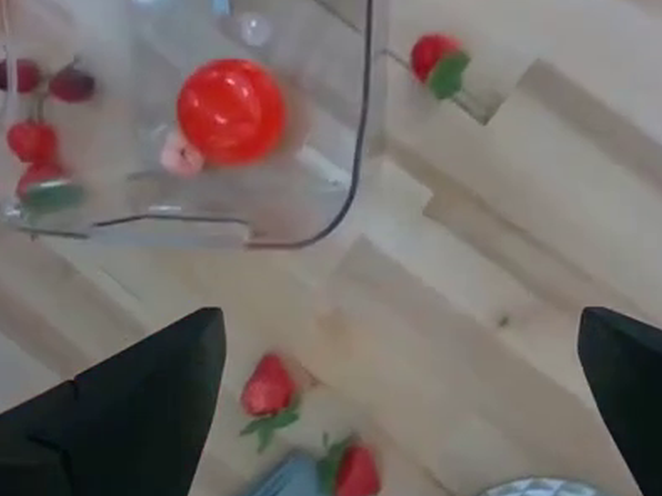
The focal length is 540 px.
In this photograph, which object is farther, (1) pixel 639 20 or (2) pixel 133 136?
(2) pixel 133 136

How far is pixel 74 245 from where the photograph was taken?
35.9 cm

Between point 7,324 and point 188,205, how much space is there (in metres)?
0.163

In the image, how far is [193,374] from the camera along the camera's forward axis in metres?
0.091

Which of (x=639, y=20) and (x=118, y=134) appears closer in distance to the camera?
(x=639, y=20)

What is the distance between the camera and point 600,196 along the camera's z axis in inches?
10.68

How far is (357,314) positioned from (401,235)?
5.3 cm

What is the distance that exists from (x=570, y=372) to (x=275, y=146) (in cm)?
20.7

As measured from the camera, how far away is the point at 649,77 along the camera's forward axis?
0.840ft

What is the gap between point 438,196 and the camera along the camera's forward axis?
0.294 m

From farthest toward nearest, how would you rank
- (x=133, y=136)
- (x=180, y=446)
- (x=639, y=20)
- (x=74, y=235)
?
1. (x=74, y=235)
2. (x=133, y=136)
3. (x=639, y=20)
4. (x=180, y=446)

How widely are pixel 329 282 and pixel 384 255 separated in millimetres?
37

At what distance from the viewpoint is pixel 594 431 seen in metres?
0.292

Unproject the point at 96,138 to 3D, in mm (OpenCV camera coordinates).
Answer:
(-143, -67, 342)

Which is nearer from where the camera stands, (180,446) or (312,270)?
(180,446)

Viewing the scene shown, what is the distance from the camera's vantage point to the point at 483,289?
29.5 centimetres

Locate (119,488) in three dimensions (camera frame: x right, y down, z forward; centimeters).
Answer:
(-2.6, 3.0, 7.0)

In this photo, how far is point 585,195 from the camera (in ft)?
0.896

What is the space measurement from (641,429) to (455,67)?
221 millimetres

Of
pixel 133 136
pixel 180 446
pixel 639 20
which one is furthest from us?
pixel 133 136

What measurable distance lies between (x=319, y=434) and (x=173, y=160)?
0.615 feet

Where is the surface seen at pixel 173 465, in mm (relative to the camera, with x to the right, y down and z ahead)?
(-24, 33, 85)

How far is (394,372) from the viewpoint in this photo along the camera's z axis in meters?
0.317
